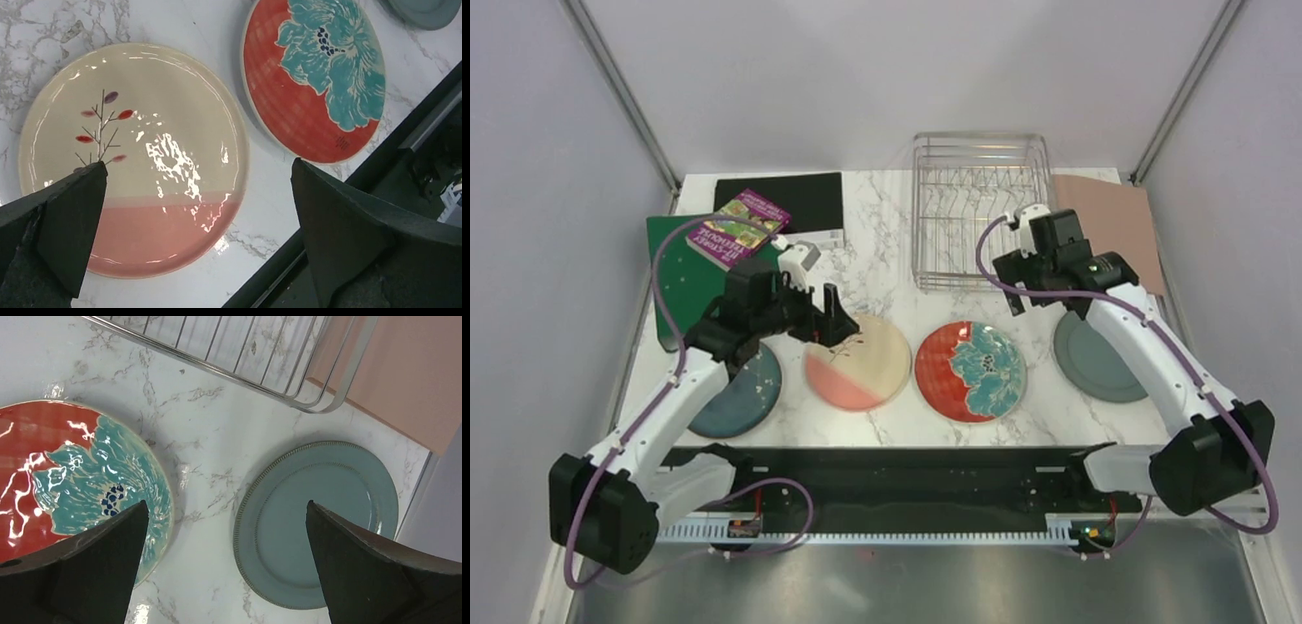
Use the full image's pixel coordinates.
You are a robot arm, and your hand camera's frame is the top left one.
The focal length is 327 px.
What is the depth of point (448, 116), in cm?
50.2
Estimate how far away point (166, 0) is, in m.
0.325
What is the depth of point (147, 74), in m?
0.311
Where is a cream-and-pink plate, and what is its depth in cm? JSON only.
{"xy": [162, 120], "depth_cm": 31.4}
